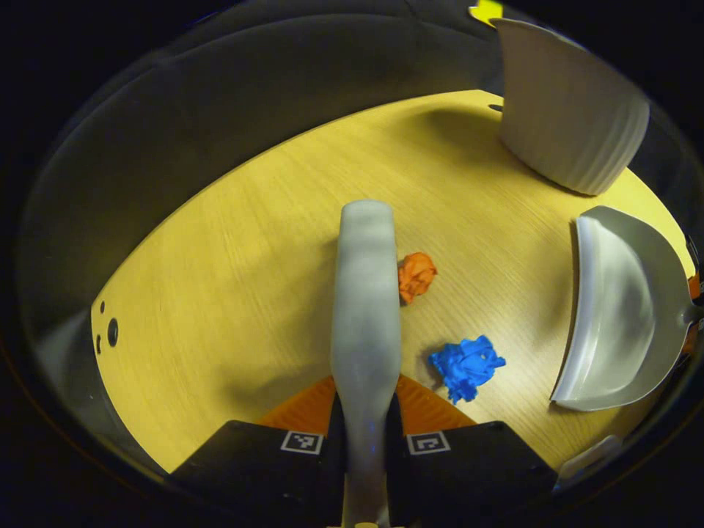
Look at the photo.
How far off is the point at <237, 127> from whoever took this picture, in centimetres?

25.4cm

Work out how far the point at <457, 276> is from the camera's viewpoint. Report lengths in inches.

6.8in

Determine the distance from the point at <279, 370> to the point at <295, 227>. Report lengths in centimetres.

14.9cm

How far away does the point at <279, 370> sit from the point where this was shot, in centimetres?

16.4cm

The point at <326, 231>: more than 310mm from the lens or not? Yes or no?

no

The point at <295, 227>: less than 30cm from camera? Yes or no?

yes

